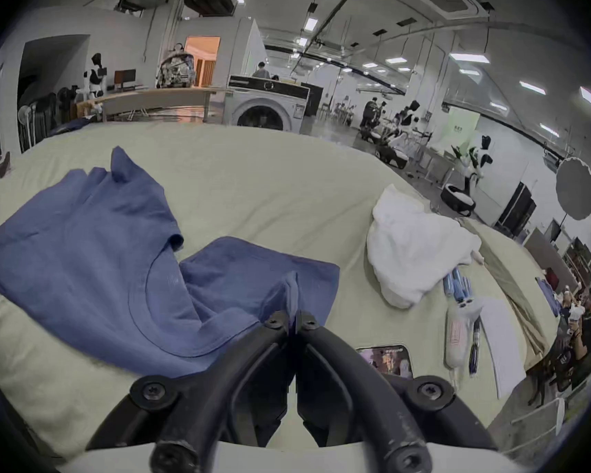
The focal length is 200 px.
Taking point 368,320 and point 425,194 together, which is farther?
point 425,194

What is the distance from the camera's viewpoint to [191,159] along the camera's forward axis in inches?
16.60

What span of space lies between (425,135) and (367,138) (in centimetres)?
265.3

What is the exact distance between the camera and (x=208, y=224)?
0.899ft

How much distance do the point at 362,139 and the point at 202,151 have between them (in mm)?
6604

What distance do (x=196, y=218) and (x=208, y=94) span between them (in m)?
1.15

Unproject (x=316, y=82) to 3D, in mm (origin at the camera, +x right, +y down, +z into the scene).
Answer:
(837, -5820, 5852)

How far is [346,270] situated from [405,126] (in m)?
4.36

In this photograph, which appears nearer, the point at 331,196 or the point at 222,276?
the point at 222,276

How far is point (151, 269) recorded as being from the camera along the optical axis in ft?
0.54

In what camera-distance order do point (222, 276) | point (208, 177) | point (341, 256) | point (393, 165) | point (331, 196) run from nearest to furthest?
point (222, 276) < point (341, 256) < point (208, 177) < point (331, 196) < point (393, 165)

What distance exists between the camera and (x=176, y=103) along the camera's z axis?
860 mm

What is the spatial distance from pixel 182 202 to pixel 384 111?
705.9 centimetres

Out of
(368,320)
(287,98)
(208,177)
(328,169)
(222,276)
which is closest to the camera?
(222,276)

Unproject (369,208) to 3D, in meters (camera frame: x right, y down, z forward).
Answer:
(0.171, -0.064, 0.428)

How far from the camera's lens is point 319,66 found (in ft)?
17.81

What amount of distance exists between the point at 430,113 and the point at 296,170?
6969 mm

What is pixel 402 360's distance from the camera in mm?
171

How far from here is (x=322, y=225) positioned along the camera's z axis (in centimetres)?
33.5

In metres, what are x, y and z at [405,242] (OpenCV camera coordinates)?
(0.196, 0.013, 0.316)

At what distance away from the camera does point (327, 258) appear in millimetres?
279

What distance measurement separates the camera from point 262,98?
112.7 cm

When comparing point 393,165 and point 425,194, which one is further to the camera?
point 393,165
